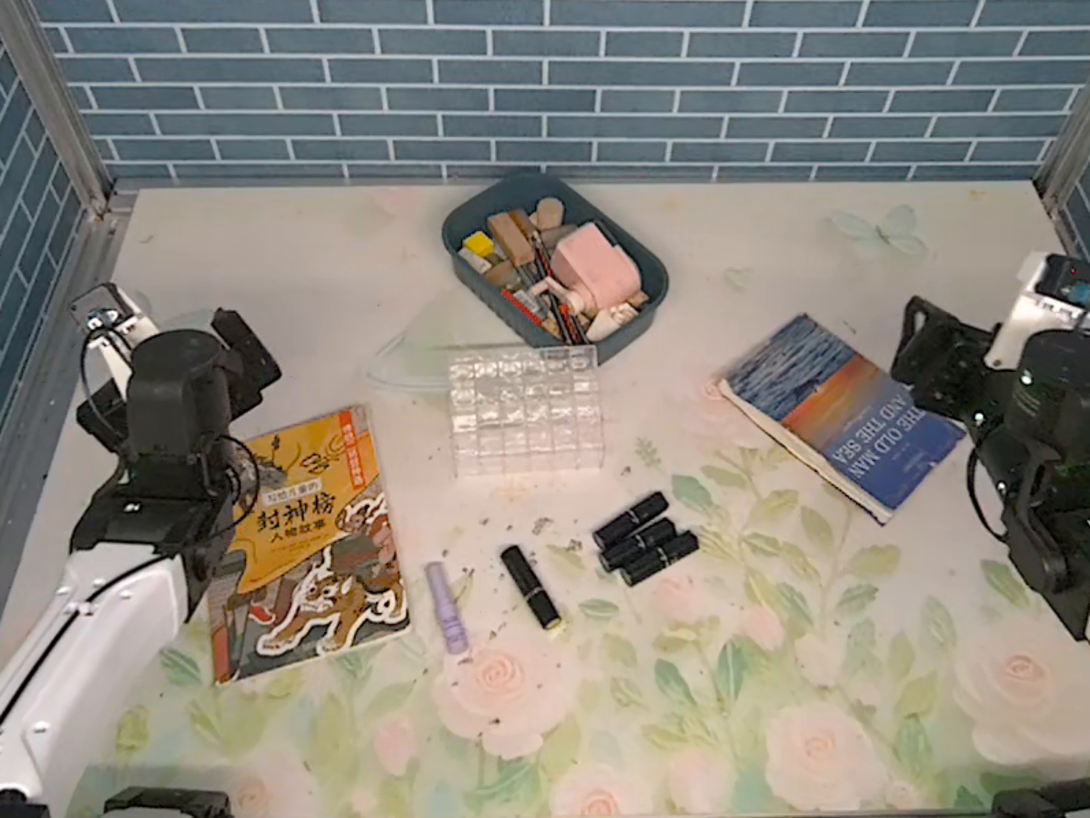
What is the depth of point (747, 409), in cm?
102.0
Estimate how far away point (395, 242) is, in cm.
118.1
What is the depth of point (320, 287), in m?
1.124
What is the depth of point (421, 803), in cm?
80.2
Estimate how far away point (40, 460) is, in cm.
99.8
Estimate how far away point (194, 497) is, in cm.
63.7
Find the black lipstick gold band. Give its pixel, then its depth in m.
(545, 608), 0.897 m
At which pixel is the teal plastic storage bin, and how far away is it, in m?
(542, 255), 1.117 m
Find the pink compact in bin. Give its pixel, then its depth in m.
(586, 260), 1.068 m
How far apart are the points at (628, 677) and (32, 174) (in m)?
0.837
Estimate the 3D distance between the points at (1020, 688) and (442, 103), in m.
0.827
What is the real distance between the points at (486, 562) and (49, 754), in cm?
50.4
